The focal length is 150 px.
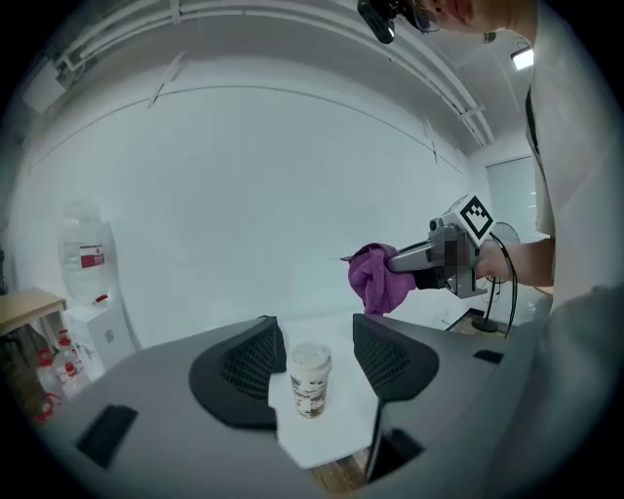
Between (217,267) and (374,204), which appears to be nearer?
(217,267)

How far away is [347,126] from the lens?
82.0 centimetres

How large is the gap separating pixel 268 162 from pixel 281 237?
0.40 metres

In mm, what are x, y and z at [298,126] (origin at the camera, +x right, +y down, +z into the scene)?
(-87, -716, 723)

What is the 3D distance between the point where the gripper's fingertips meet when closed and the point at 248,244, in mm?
661

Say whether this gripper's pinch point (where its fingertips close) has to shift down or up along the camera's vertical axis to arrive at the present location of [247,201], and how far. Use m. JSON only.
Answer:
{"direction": "up", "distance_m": 0.280}

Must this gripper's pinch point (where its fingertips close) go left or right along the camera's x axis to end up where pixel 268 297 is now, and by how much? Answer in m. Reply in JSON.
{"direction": "left", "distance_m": 0.238}

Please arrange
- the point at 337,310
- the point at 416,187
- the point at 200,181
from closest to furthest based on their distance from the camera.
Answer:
the point at 200,181 → the point at 337,310 → the point at 416,187

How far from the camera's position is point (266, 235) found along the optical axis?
0.71m

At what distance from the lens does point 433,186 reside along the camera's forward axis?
112.9 centimetres

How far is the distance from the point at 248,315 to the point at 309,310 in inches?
12.97

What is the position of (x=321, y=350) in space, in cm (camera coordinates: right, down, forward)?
(1.7, 23.3, 29.1)

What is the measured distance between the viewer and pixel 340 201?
2.682 feet

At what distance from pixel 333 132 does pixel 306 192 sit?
0.47 m

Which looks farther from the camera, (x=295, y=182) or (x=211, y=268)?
(x=295, y=182)

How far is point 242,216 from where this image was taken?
667mm

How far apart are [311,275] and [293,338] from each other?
0.33 metres

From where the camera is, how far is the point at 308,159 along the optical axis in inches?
29.62

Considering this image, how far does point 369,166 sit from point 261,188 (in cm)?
70.1

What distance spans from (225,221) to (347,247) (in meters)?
0.66

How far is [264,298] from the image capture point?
711mm

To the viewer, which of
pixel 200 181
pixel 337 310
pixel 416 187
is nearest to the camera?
pixel 200 181

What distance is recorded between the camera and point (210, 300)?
0.62 metres

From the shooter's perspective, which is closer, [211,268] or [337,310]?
[211,268]

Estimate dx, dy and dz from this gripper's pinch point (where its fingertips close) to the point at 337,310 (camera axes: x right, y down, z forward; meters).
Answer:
(0.137, 0.324, 0.720)

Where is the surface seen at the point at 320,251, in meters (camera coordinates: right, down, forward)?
(0.036, 0.025, 0.789)

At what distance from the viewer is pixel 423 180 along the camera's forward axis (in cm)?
107.3
